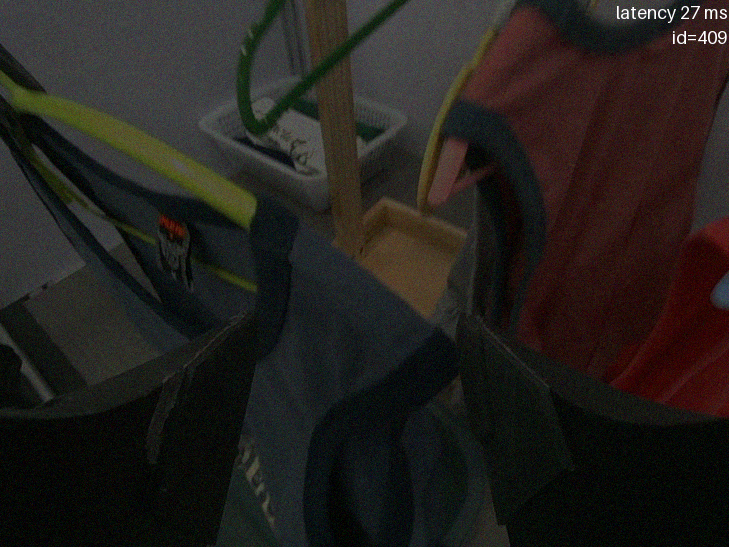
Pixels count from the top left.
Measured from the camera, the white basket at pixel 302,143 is 78.6cm away.
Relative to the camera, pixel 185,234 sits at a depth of 23.3cm.
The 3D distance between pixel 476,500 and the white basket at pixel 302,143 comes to 61.8cm.
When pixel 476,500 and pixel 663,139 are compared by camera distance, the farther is pixel 476,500.
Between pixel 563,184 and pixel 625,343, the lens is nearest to pixel 563,184.
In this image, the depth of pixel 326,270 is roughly 16.0cm.
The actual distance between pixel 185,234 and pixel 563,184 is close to 21.3cm.
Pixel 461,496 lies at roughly 41.5cm from the camera.
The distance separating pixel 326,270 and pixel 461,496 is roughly 34.7cm.
